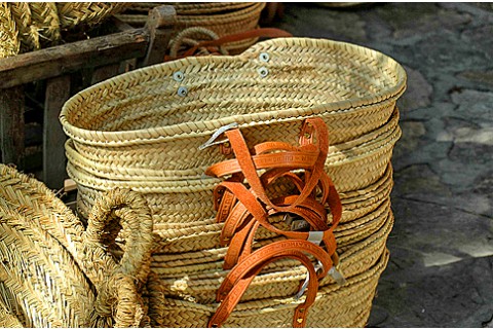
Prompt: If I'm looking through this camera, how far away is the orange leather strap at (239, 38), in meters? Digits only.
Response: 2.13

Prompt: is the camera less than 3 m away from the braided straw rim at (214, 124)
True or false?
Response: true

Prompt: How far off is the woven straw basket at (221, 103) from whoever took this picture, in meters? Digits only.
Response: 1.92

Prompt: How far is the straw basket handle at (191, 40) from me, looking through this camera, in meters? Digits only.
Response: 2.11

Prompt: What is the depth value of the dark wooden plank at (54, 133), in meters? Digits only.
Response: 1.91

